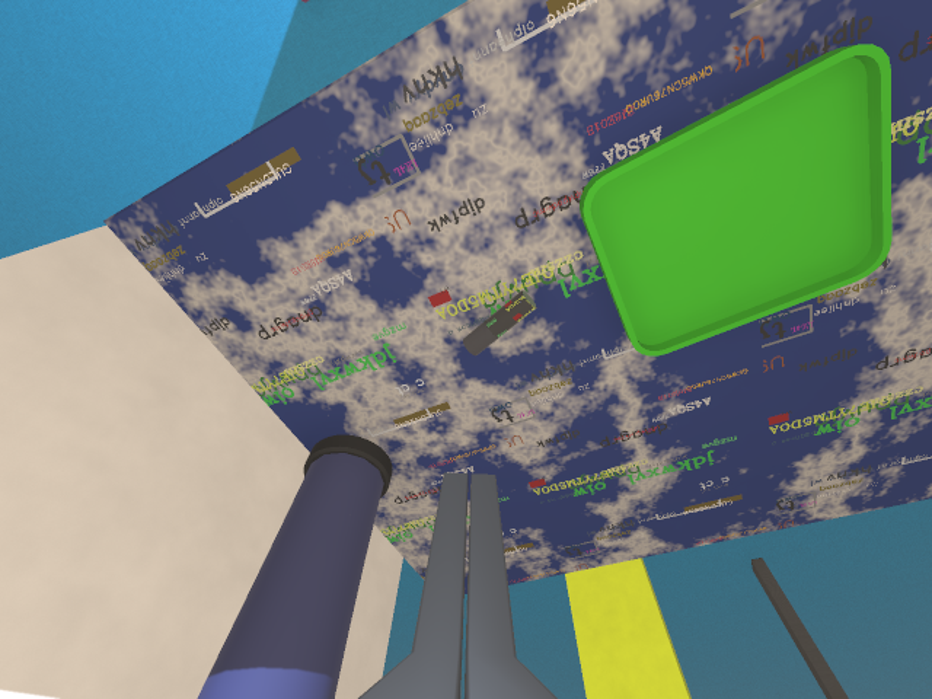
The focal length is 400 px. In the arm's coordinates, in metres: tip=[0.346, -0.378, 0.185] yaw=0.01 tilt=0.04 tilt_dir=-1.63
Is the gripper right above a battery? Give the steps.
Battery: pixel (500, 322)
Where the gripper would land: (478, 232)
Error right in the image ≈ 0.020 m
Error up in the image ≈ -0.065 m
Image right, in the arm's axes = (cos(yaw), sin(yaw)) = (cos(0.01), sin(0.01)) = (1.000, 0.010)
Image up, in the arm's axes = (-sin(yaw), cos(yaw)) = (-0.010, 1.000)
Move = error right * image right + error up * image up = 0.020 * (1.000, 0.010) + (-0.065) * (-0.010, 1.000) = (0.021, -0.065) m
Target = tip + move = (0.346, -0.378) + (0.021, -0.065) = (0.367, -0.443) m
Length of the move = sqrt(0.021^2 + (-0.065)^2) = 0.068 m
Lined up (within 0.02 m)? 0.068 >= 0.02, so no
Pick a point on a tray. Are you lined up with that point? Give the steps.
Tray: pixel (750, 204)
Where the gripper would land: (478, 232)
Error right in the image ≈ 0.188 m
Error up in the image ≈ 0.026 m
Image right, in the arm's axes = (cos(yaw), sin(yaw)) = (cos(0.01), sin(0.01)) = (1.000, 0.010)
Image up, in the arm's axes = (-sin(yaw), cos(yaw)) = (-0.010, 1.000)
Move = error right * image right + error up * image up = 0.188 * (1.000, 0.010) + 0.026 * (-0.010, 1.000) = (0.188, 0.028) m
Target = tip + move = (0.346, -0.378) + (0.188, 0.028) = (0.534, -0.350) m
Length of the move = sqrt(0.188^2 + 0.028^2) = 0.190 m
Lined up (within 0.02 m)? 0.190 >= 0.02, so no
